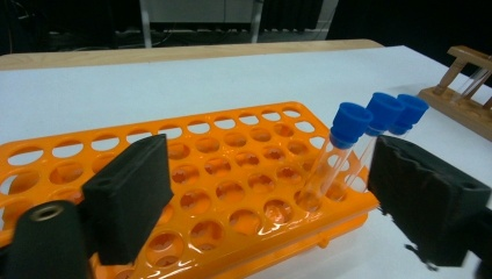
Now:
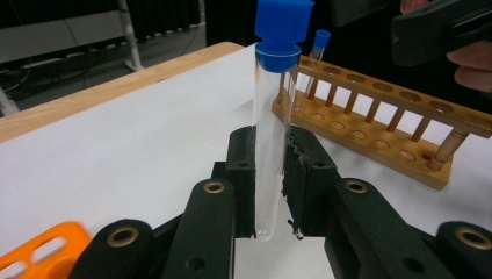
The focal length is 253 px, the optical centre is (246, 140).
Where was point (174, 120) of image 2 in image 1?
[335, 80]
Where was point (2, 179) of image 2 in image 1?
[220, 78]
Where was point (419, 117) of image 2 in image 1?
out of view
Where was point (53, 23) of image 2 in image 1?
[203, 0]
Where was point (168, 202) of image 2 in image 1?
hidden
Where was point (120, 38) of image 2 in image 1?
[243, 25]
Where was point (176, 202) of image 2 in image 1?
hidden
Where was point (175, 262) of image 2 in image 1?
on the gripper
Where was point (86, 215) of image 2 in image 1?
hidden
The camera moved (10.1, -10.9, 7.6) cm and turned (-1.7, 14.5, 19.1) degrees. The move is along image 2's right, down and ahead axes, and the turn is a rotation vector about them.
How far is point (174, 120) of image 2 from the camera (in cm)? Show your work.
In image 1: (335, 80)
Lens distortion: small
Without the rotation = (335, 80) rotated by (1.7, -14.5, -19.1) degrees = (245, 60)
Shift in x = 245 - 174 = 71 px
Pixels from centre = 245 - 246 = -1 px
Depth = (focal length * move right - pixels from centre * move ahead) / shift = (253 * 10.1 - (-1) * 7.6) / 71 = (2555.3 - (-7.6)) / 71 = 2562.9 / 71 = 36.1 cm
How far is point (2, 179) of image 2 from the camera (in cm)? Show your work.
In image 1: (220, 78)
Lens distortion: small
Without the rotation = (220, 78) rotated by (1.7, -14.5, -19.1) degrees = (130, 89)
Shift in x = 130 - 2 = 128 px
Pixels from centre = 130 - 246 = -116 px
Depth = (focal length * move right - pixels from centre * move ahead) / shift = (253 * 10.1 - (-116) * 7.6) / 128 = (2555.3 - (-881.6)) / 128 = 3436.9 / 128 = 26.9 cm
